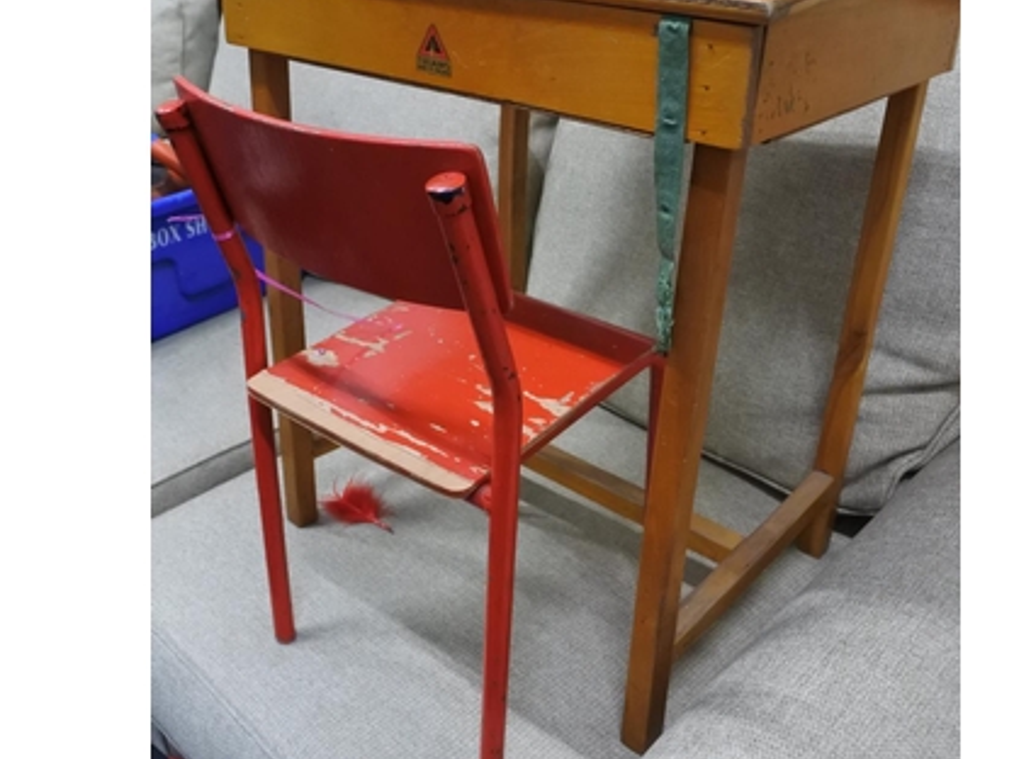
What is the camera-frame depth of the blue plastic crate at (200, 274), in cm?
161.4
